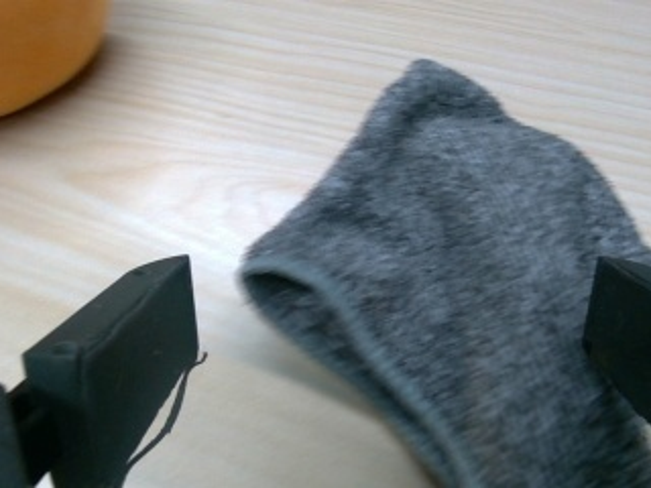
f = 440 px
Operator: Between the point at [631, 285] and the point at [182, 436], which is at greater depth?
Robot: the point at [182, 436]
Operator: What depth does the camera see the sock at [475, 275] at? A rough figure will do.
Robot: 127 mm
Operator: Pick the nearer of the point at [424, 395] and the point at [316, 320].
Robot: the point at [424, 395]
